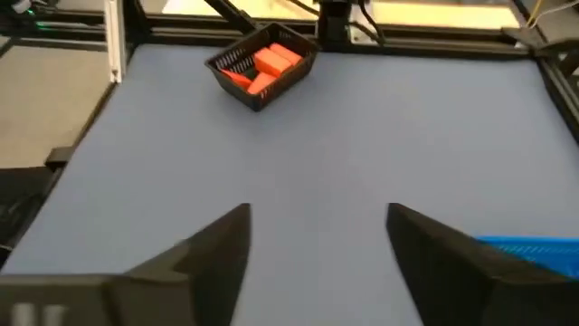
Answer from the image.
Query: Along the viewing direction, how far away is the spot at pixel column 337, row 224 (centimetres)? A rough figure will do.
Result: Around 35 cm
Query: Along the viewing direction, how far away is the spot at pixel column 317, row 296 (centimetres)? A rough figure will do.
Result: Around 31 cm
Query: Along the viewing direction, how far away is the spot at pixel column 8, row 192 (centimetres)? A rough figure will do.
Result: Around 36 cm
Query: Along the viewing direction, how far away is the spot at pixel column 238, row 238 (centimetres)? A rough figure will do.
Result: Around 9 cm
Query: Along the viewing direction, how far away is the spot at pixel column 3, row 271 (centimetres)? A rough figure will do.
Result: Around 31 cm
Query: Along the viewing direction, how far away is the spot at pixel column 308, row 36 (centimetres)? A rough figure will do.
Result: Around 53 cm
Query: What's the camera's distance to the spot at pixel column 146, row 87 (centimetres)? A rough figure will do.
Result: Around 48 cm
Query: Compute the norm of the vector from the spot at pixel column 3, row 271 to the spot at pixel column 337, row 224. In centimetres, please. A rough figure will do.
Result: Around 37 cm
